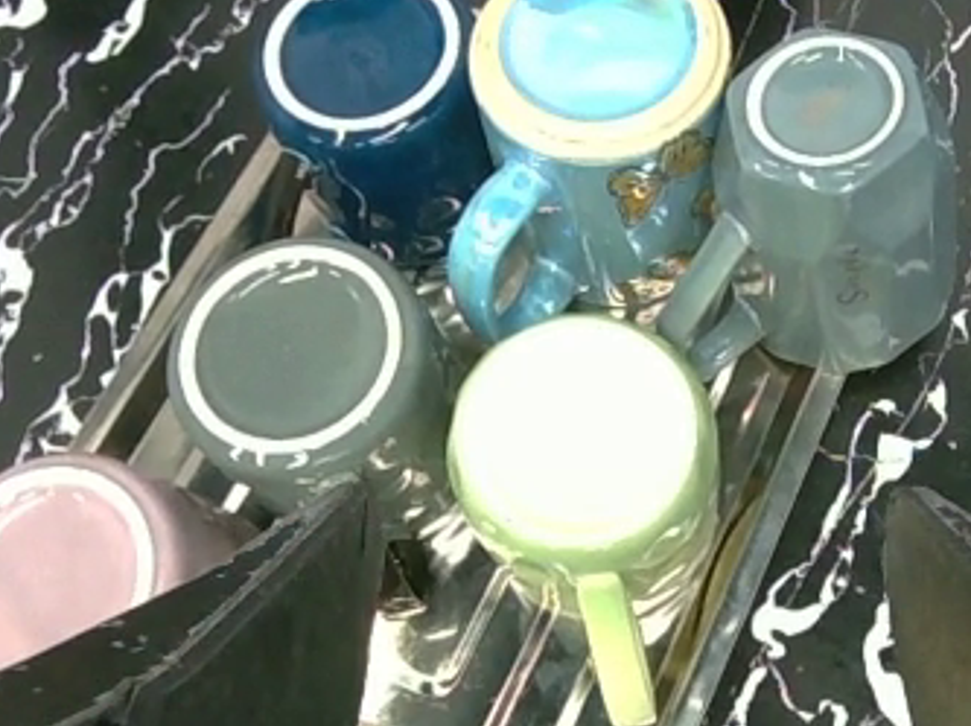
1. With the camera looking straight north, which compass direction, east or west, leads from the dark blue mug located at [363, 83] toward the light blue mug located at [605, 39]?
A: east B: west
A: east
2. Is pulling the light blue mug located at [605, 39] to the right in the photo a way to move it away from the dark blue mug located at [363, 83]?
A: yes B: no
A: yes
